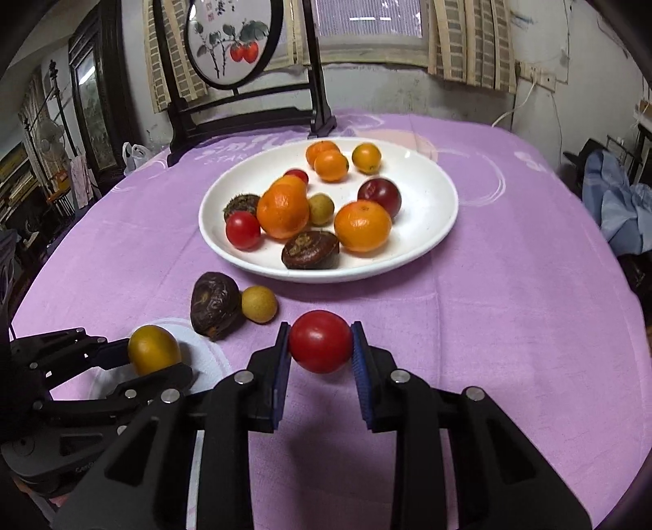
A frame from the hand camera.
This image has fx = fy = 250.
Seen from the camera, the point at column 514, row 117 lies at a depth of 25.9 inches.
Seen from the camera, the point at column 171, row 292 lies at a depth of 7.6 inches.
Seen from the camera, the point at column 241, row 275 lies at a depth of 7.9 inches.
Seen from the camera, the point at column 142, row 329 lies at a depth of 5.0 inches.
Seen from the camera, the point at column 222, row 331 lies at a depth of 6.5 inches.
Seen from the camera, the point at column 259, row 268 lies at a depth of 6.2 inches.
